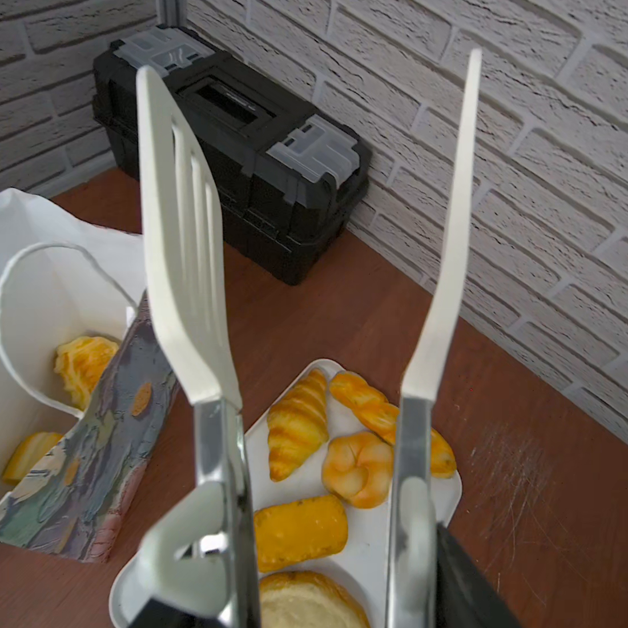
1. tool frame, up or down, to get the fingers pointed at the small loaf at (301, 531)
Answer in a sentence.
It's down in the gripper's frame.
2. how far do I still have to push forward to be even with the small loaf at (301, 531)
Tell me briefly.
Approximately 0.224 m.
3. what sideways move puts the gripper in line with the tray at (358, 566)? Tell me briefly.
0.036 m right, roughly.
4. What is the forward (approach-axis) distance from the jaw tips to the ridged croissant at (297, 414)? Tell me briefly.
About 0.327 m.
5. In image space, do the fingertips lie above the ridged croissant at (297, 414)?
No.
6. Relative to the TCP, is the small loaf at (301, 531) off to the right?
no
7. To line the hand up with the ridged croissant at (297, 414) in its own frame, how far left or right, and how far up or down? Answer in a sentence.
Shift 0.040 m left and 0.213 m down.
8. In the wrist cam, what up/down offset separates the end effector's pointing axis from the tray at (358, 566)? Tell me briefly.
Just 0.349 m down.
